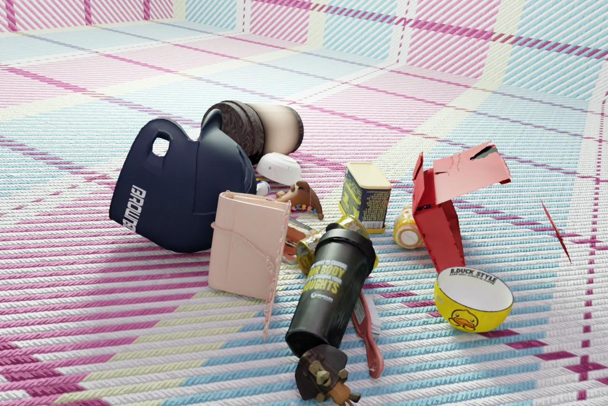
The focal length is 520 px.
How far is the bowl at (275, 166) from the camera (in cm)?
120.4
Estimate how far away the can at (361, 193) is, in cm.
108.3
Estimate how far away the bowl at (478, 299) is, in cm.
80.8
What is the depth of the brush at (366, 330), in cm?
75.1
